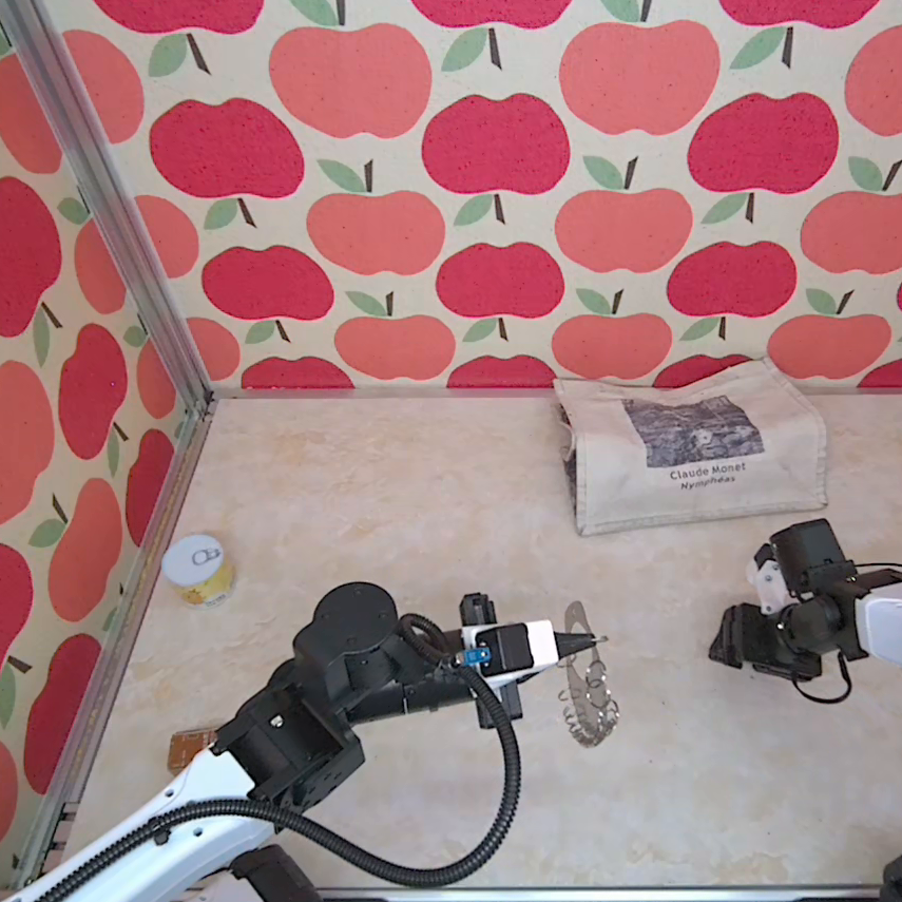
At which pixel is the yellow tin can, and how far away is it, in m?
(198, 565), 0.971 m
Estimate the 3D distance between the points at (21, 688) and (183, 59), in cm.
73.5
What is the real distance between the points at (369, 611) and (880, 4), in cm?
86.0
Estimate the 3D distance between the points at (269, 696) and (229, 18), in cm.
75.2
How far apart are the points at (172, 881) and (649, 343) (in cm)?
95.3
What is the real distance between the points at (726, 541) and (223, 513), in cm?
70.9
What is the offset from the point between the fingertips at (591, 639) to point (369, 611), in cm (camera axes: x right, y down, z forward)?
-16.1, -4.3, -10.6
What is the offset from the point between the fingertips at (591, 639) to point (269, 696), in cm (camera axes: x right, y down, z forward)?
-24.0, 2.4, -7.5
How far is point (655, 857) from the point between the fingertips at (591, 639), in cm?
32.2
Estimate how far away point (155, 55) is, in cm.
89.5
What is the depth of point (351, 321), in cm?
118.3
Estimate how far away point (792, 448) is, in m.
1.070
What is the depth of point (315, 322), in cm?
118.2
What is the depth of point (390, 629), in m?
0.519
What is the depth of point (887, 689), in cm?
92.0
